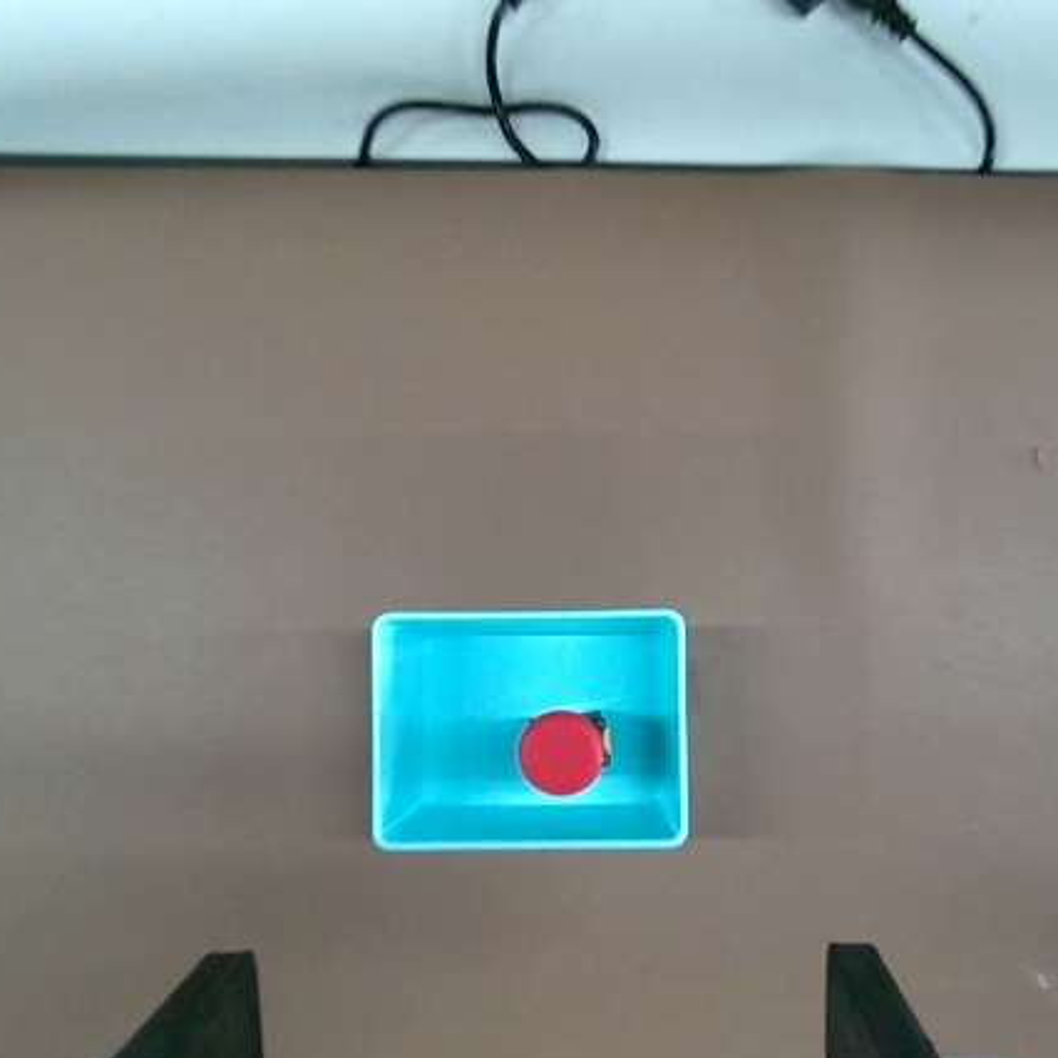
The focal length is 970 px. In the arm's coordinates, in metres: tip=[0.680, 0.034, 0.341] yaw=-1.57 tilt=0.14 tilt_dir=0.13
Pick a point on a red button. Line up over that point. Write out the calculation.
Red button: at (565, 743)
Where the gripper would land: (599, 775)
Offset right in the picture ≈ -0.015 m
Offset up in the picture ≈ 0.015 m
Picture right, in the arm's axes = (cos(yaw), sin(yaw)) = (cos(-1.57), sin(-1.57)) = (0.001, -1.000)
Picture up, in the arm's axes = (-sin(yaw), cos(yaw)) = (1.000, 0.001)
Move = offset right × picture right + offset up × picture up = -0.015 × (0.001, -1.000) + 0.015 × (1.000, 0.001) = (0.015, 0.015) m
Goal = tip + move = (0.680, 0.034) + (0.015, 0.015) = (0.695, 0.049) m
Length of the move = √(0.015² + 0.015²) = 0.021 m
Lined up before the move (within 0.02 m)? 0.021 ≥ 0.02, so no
